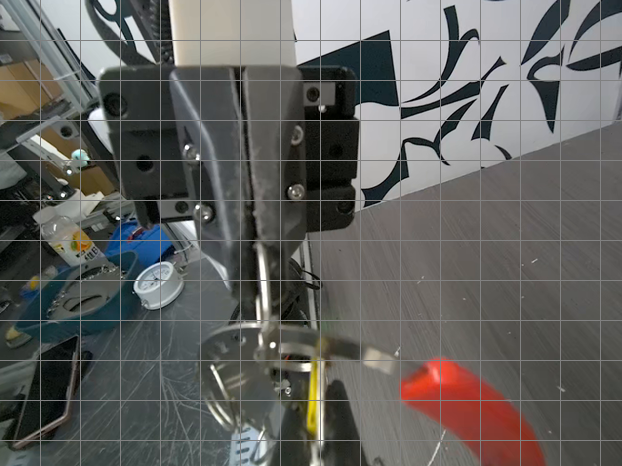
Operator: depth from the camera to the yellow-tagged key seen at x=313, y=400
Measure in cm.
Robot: approx. 8.3 cm
